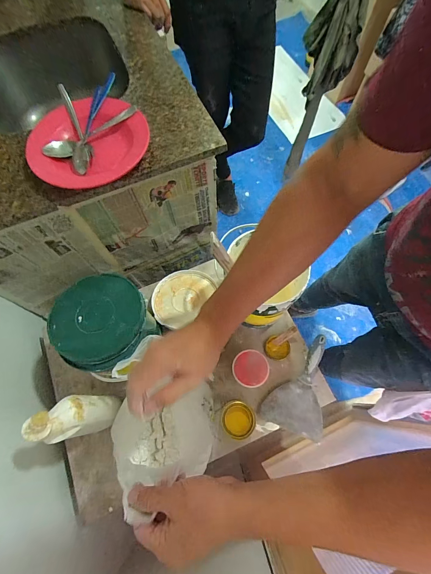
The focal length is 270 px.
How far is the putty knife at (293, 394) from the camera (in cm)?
64.8
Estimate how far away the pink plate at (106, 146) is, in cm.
51.8
